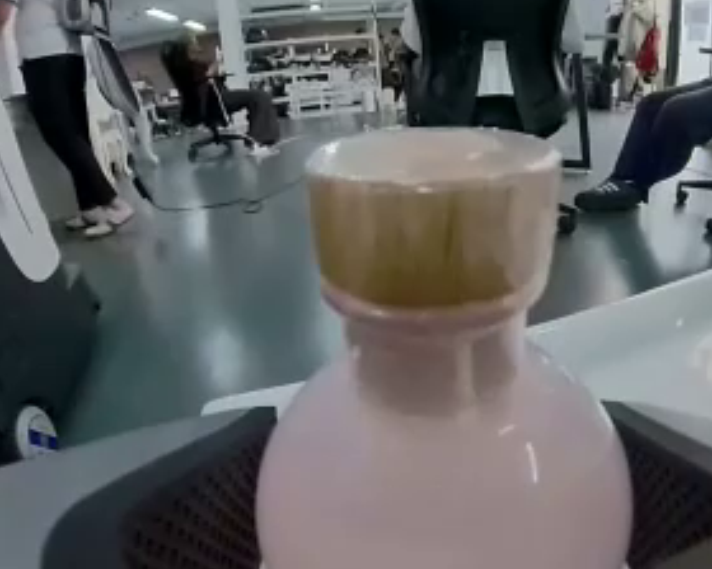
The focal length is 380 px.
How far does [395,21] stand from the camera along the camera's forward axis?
5.297 metres

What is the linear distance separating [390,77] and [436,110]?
5.006 metres

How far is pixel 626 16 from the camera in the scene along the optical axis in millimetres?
3272

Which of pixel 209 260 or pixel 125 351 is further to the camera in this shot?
pixel 209 260

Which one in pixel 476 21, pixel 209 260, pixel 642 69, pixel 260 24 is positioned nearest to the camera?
pixel 476 21

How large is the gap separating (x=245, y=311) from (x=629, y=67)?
533.6 cm

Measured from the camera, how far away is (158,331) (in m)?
1.096

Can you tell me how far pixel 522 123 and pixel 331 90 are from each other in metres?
5.214

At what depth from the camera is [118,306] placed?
1243mm

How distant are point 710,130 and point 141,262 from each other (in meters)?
2.211

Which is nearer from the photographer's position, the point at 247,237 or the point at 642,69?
the point at 247,237

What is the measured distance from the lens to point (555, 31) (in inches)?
32.90

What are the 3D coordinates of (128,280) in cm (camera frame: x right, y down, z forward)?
(-84.9, 0.4, 139.9)

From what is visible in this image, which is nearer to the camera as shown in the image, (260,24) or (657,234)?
(657,234)

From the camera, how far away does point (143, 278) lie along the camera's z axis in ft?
4.584

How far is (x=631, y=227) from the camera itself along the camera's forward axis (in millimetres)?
1216

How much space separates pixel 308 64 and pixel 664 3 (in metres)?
5.036

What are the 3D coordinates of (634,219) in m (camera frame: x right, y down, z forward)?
(1.102, -0.235, 1.265)

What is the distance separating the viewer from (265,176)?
2465 millimetres

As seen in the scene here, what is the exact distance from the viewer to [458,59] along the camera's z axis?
938 millimetres

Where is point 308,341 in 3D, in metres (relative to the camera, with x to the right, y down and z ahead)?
(-0.116, 0.141, 0.972)

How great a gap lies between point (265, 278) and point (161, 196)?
5.049 ft

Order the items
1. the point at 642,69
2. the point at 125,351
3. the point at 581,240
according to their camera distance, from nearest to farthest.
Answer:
the point at 125,351 → the point at 581,240 → the point at 642,69
